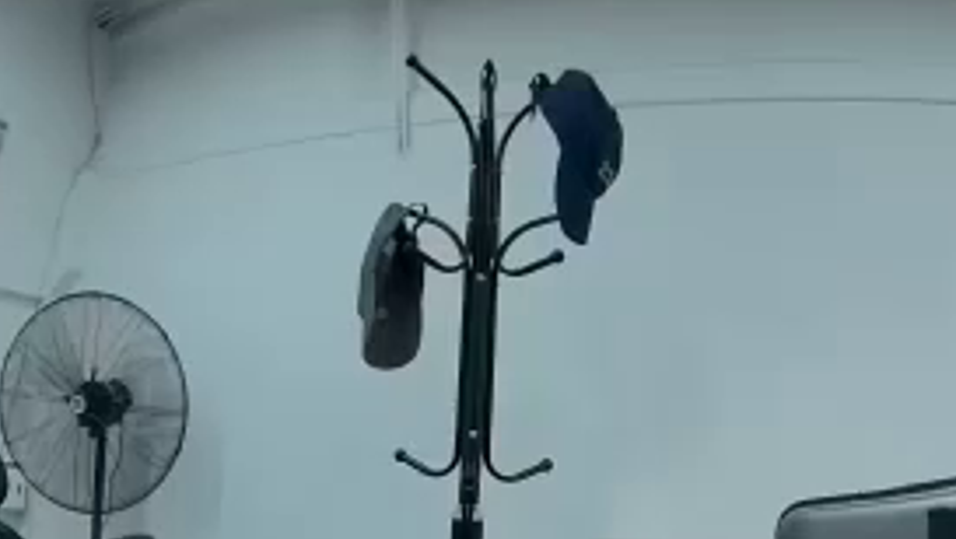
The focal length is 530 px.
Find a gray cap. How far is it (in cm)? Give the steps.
Position in the image: (386, 288)
Edges: (386, 369), (396, 205)
Apparent span = sqrt((396 - 386)^2 + (369 - 205)^2) = 164 px
Physical span: about 30.6 cm
Distance from the camera = focal length * physical span / apparent span = 530 * 30.6 / 164 = 98.9 cm
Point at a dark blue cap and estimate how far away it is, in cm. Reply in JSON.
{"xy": [583, 138], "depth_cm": 78.4}
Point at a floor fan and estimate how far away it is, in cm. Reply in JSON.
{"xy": [89, 386], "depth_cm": 170.4}
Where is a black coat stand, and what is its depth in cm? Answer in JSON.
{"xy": [470, 341], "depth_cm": 85.3}
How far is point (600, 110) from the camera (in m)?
0.808
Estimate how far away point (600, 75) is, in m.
1.801
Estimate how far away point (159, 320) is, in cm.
208.1
